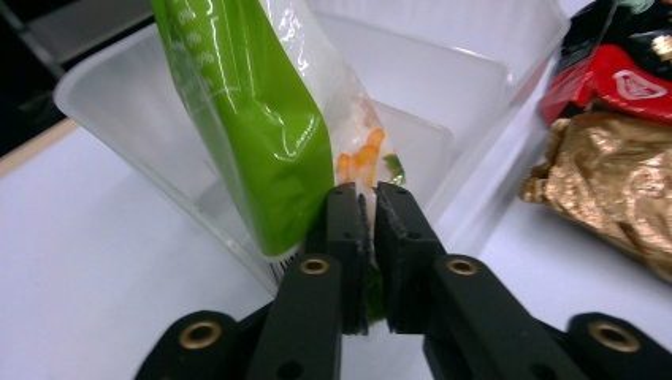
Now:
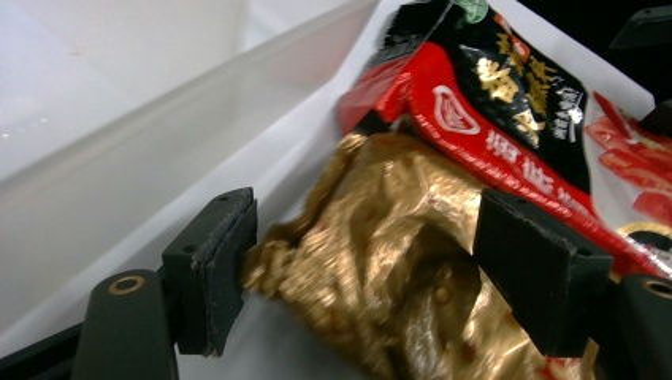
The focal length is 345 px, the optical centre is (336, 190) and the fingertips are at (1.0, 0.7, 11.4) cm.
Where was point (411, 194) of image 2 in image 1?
[613, 141]
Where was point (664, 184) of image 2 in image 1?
out of view
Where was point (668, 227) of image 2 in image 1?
out of view
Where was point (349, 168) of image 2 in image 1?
[563, 137]
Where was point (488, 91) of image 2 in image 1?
[669, 60]
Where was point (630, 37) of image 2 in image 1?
out of view
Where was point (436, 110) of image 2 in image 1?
[620, 88]
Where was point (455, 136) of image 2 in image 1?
[642, 102]
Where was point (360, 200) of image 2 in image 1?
[577, 150]
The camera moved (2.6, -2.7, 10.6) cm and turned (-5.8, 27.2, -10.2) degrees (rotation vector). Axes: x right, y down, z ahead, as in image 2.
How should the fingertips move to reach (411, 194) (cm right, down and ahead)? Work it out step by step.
In image 1: (613, 141)
Lens distortion: small
Corrected for the turn = (613, 141) rotated by (5.8, -27.2, 10.2) degrees = (415, 146)
Disparity in y = 146 - 194 = -48 px
Pixels from centre = 146 - 190 = -44 px
Depth = (focal length * move down - pixels from centre * move ahead) / disparity = (345 * (-2.7) - (-44) * 10.6) / (-48) = (-931.5 - (-466.4)) / (-48) = -465.1 / (-48) = 9.7 cm
Right of the camera = (x - centre x) * depth / focal length = (411 - 336) * 9.7 / 345 = 2.1 cm
Down from the camera = (y - centre y) * depth / focal length = (194 - 190) * 9.7 / 345 = 0.1 cm
Offset = (right, down, depth) - fingertips = (2.1, 0.1, 9.7) - (1.0, 0.7, 11.4) = (1.1, -0.6, -1.7) cm
Would closing now pinch that exact spot? maybe
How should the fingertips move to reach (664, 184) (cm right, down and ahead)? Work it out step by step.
In image 1: out of view, so can't triangulate
Estimated depth: about 16.2 cm
Right of the camera: about 15.6 cm
Down from the camera: about -0.3 cm
Offset = (right, down, depth) - fingertips = (15.6, -0.3, 16.2) - (1.0, 0.7, 11.4) = (14.6, -1.0, 4.8) cm
Would closing now pinch that exact spot? no
